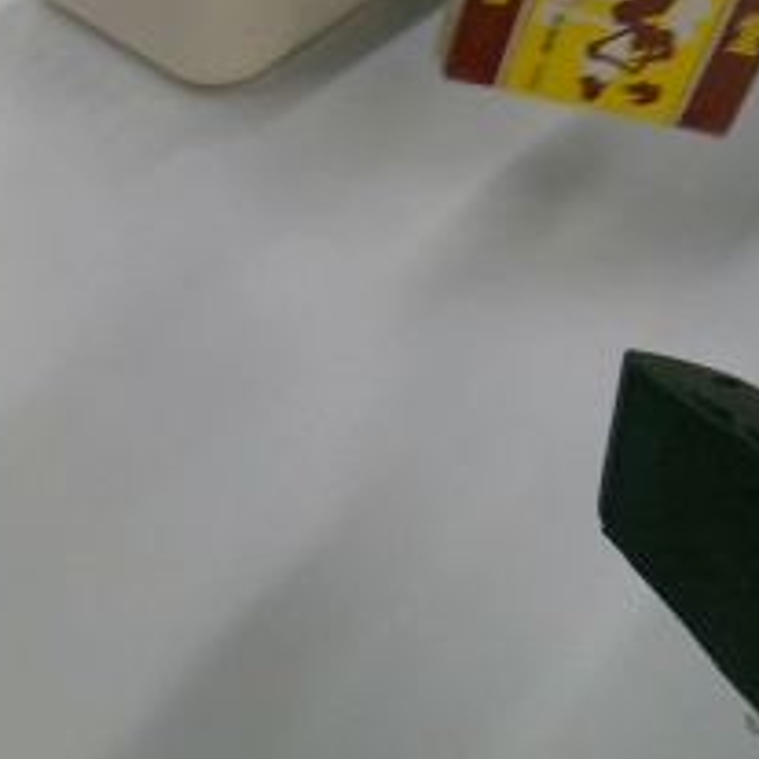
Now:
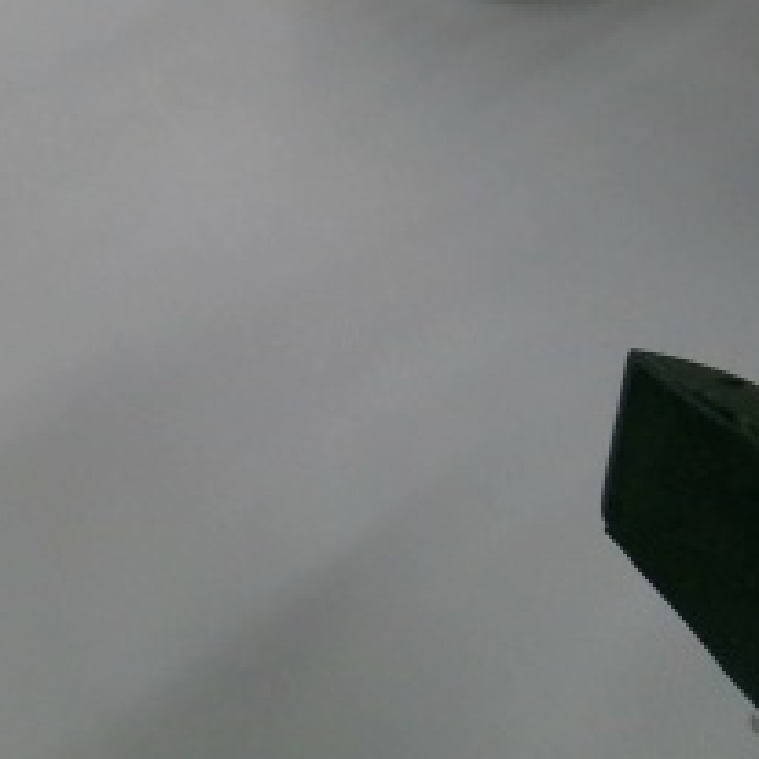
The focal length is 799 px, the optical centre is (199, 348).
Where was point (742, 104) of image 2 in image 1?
[426, 200]
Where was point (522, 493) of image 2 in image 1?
[204, 667]
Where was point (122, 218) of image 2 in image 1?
out of view
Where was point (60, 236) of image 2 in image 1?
out of view
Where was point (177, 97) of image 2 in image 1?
out of view
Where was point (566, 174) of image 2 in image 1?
[263, 291]
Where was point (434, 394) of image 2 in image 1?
[124, 560]
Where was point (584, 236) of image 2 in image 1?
[277, 360]
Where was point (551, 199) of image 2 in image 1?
[248, 321]
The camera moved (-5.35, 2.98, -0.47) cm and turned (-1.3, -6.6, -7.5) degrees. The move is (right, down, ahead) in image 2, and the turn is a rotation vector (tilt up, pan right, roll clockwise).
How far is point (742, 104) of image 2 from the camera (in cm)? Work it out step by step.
Same point in image 1: (426, 200)
Lens distortion: small
Without the rotation = (426, 200) rotated by (1.3, 6.6, 7.5) degrees = (550, 213)
Parallax in x = 550 - 742 = -192 px
Pixels from centre = 550 - 199 = 351 px
Depth = (focal length * move right - pixels from centre * move ahead) / parallax = (799 * (-5.35) - 351 * (-0.47)) / (-192) = (-4274.65 - (-164.97)) / (-192) = -4109.68 / (-192) = 21.4 cm
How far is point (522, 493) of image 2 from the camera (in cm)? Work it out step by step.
Same point in image 1: (204, 667)
Lens distortion: small
Without the rotation = (204, 667) rotated by (1.3, 6.6, 7.5) degrees = (255, 651)
Parallax in x = 255 - 522 = -267 px
Pixels from centre = 255 - 199 = 56 px
Depth = (focal length * move right - pixels from centre * move ahead) / parallax = (799 * (-5.35) - 56 * (-0.47)) / (-267) = (-4274.65 - (-26.32)) / (-267) = -4248.33 / (-267) = 15.9 cm
